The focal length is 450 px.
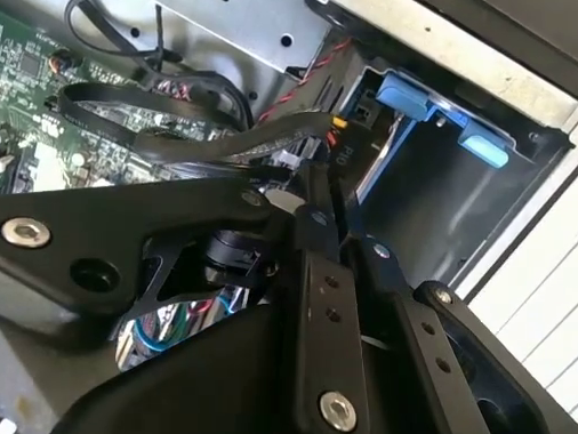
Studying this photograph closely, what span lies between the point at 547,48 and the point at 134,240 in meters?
0.119

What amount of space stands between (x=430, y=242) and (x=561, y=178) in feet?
0.236

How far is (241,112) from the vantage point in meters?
0.290

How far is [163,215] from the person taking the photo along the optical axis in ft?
0.303

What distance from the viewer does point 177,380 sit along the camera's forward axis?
6.8 cm

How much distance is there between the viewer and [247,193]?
0.115 meters

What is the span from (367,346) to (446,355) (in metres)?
0.016

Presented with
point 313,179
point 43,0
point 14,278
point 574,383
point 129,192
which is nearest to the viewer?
point 14,278

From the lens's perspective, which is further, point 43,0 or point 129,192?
point 43,0

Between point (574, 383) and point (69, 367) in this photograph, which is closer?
point (69, 367)

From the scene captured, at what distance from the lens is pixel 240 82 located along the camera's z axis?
28.9cm

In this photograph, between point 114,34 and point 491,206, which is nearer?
point 491,206

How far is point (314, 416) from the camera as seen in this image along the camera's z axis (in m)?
0.063

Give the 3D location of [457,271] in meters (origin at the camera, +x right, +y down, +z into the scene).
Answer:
(0.065, 0.021, 0.171)

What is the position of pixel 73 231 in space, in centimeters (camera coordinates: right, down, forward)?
(-3.6, 0.2, 7.7)

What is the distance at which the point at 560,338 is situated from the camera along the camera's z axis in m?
0.367

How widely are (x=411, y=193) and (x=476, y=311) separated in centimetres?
16.8

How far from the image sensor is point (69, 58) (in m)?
0.277

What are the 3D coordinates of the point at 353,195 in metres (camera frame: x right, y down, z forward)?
(0.022, -0.007, 0.154)

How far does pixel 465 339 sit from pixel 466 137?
0.070 meters

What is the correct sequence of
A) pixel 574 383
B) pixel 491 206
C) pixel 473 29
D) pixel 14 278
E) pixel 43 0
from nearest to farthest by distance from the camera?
pixel 14 278
pixel 473 29
pixel 491 206
pixel 43 0
pixel 574 383

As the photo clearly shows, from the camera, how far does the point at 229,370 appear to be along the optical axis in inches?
2.90

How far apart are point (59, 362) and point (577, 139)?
146mm
